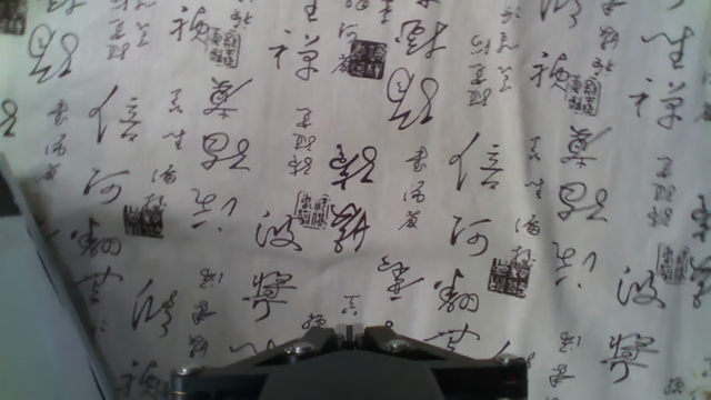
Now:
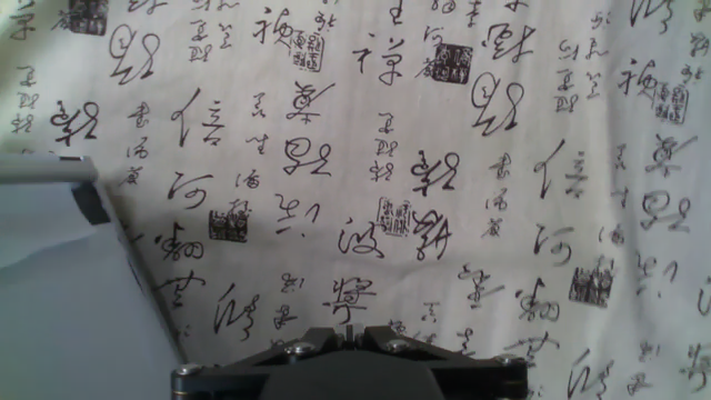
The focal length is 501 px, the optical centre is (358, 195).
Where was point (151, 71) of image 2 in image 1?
[69, 70]
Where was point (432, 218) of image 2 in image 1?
[351, 211]
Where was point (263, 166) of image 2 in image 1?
[181, 161]
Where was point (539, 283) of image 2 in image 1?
[457, 274]
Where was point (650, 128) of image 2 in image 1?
[564, 120]
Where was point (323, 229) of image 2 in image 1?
[240, 222]
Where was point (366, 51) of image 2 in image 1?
[282, 47]
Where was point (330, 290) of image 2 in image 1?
[249, 285]
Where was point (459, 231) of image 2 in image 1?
[377, 224]
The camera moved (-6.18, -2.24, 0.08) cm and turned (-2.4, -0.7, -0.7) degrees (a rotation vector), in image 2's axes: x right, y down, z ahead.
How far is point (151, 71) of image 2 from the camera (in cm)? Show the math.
Same point in image 1: (69, 70)
Lens distortion: small
Corrected for the turn = (69, 70) rotated by (2.4, 0.7, 0.7) degrees = (76, 45)
Shift in x = 76 - 151 = -75 px
Pixels from centre = 76 - 358 = -282 px
Depth = (focal length × move right - pixels from centre × move ahead) / shift = (501 × (-6.18) - (-282) × 0.08) / (-75) = (-3096.18 - (-22.56)) / (-75) = -3073.62 / (-75) = 41.0 cm
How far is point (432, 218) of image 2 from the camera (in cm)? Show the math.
Same point in image 1: (351, 211)
Lens distortion: small
Corrected for the turn = (351, 211) rotated by (2.4, 0.7, 0.7) degrees = (357, 190)
Shift in x = 357 - 432 = -75 px
Pixels from centre = 357 - 358 = -1 px
Depth = (focal length × move right - pixels from centre × move ahead) / shift = (501 × (-6.18) - (-1) × 0.08) / (-75) = (-3096.18 - (-0.08)) / (-75) = -3096.1 / (-75) = 41.3 cm
